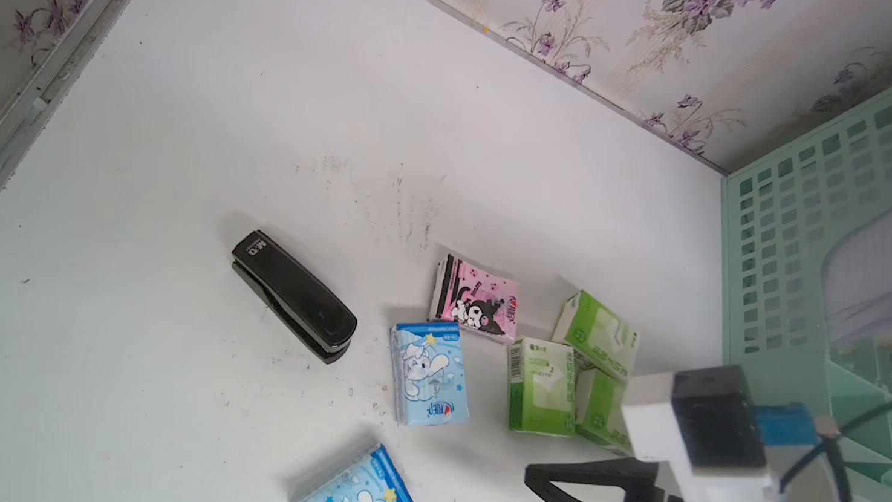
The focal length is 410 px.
Prompt: The length of the pink pack is what?
Response: about 7.6 centimeters

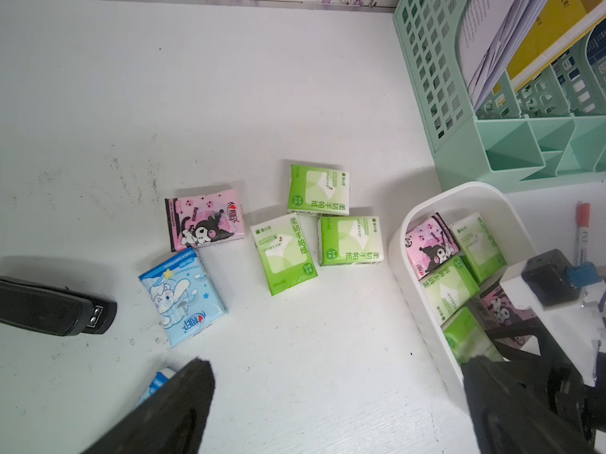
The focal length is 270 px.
Prompt: The length of the box at (349,235) is what?
Response: about 7.4 centimeters

